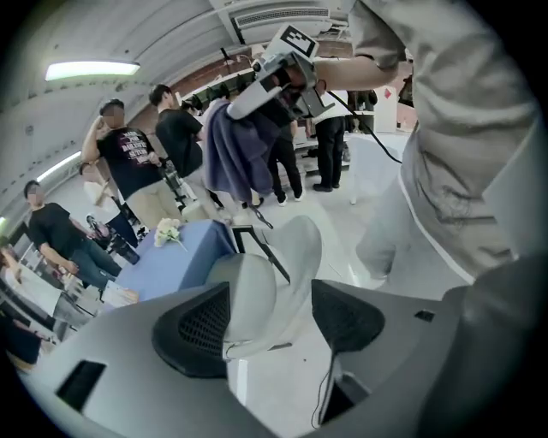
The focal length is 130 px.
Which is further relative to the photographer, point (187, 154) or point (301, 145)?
point (301, 145)

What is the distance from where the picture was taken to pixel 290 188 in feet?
6.745

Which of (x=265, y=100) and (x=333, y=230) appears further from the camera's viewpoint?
(x=333, y=230)

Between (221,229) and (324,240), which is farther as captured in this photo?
(324,240)

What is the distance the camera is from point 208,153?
0.167 metres

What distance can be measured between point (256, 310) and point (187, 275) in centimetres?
32.0

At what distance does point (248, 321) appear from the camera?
1.484ft

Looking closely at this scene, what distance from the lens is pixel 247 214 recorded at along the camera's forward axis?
1.805 meters

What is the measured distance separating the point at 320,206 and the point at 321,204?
3.5 centimetres

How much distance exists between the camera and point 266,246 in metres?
0.663

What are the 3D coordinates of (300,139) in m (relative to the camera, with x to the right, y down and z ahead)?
(0.471, -1.354, 1.949)

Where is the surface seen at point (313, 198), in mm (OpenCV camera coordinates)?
(587, -309, 1759)

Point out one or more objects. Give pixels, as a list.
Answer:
- chair (274,274)

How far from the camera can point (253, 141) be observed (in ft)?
0.540

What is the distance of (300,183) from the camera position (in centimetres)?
165.3

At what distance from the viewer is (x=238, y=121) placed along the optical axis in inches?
5.78

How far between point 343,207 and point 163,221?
175.7 cm

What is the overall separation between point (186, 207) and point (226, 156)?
174.5 centimetres
